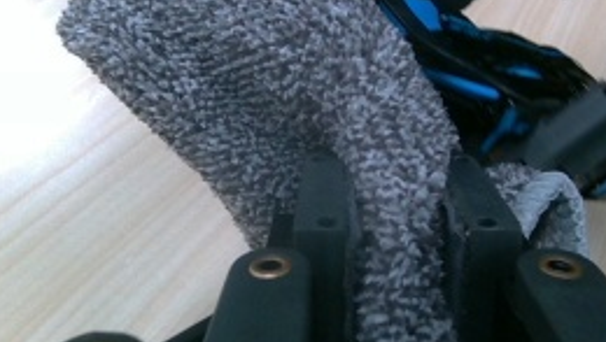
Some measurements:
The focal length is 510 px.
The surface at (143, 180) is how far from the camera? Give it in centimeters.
23.9 cm
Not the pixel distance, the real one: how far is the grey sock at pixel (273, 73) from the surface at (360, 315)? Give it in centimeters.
4.8 cm
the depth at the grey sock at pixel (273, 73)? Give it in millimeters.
98 mm
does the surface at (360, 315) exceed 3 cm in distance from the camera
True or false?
true
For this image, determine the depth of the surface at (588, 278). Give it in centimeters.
6.6 cm
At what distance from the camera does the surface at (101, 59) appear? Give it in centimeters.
10.3 cm
